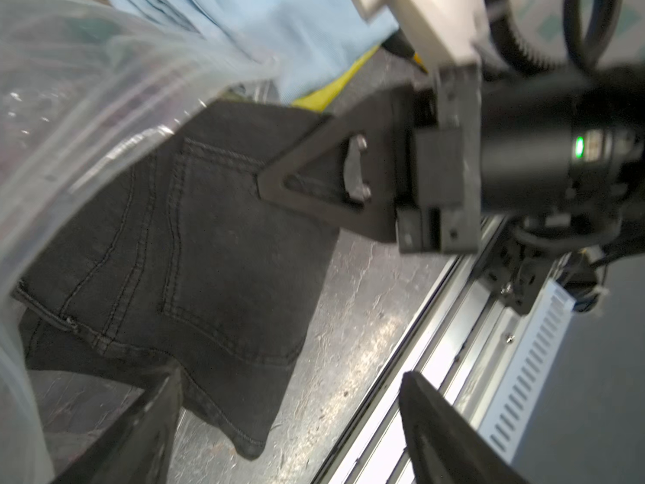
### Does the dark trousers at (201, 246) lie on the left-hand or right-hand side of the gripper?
Left.

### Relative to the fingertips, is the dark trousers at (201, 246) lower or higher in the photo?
Higher.

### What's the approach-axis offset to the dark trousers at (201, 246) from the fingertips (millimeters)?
Around 91 mm.

